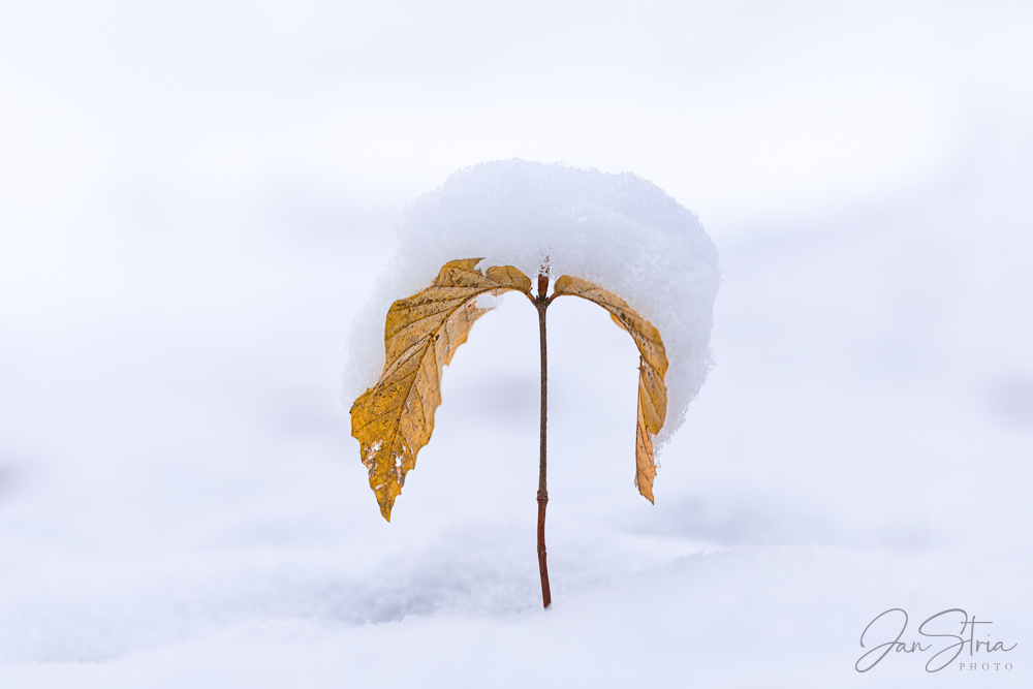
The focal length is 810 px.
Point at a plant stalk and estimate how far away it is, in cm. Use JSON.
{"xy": [540, 447], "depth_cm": 18.9}
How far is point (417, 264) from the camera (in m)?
0.18
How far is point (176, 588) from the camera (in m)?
0.23
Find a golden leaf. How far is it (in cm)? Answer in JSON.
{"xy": [419, 370], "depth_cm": 20.1}
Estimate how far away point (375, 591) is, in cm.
22.6
